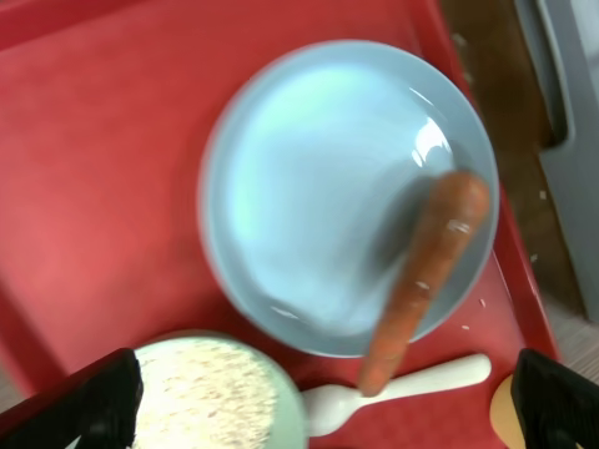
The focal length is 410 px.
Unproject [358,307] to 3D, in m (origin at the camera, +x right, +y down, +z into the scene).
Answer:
(0.039, 0.053, 0.259)

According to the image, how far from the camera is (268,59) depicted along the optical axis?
23.4 centimetres

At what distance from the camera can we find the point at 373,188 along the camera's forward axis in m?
0.253

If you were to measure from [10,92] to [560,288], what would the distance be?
0.378 metres

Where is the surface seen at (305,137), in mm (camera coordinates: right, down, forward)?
(4, -51, 240)

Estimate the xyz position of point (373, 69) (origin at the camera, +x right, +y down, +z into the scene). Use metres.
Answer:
(0.045, -0.093, 0.239)

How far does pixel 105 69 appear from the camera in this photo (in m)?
0.216

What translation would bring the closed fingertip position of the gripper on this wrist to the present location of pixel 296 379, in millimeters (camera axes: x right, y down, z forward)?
(-8, 64, 162)

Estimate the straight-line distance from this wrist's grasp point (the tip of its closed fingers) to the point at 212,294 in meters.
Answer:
0.156

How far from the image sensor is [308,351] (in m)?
0.236

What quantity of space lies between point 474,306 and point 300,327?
133mm

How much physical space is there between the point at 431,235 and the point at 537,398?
0.154m

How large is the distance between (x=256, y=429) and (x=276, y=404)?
2.3 centimetres

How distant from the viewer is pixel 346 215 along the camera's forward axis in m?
0.251

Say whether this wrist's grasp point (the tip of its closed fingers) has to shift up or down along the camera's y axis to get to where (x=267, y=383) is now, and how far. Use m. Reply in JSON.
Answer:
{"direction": "down", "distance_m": 0.049}

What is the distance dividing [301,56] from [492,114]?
0.469ft

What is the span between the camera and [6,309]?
8.46 inches

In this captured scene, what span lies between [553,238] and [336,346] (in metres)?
0.191

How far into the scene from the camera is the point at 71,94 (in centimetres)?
21.3

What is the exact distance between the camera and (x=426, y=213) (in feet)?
0.777

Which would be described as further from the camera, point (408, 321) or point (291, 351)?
point (291, 351)

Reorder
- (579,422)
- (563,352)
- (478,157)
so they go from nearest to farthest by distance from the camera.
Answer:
(579,422) < (478,157) < (563,352)

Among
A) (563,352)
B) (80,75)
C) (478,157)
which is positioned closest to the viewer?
(80,75)

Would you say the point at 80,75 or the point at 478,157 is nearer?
the point at 80,75

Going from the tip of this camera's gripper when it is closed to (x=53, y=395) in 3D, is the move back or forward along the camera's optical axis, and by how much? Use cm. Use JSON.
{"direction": "back", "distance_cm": 2.3}

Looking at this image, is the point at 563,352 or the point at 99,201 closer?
the point at 99,201

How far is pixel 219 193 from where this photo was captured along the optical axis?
22.5cm
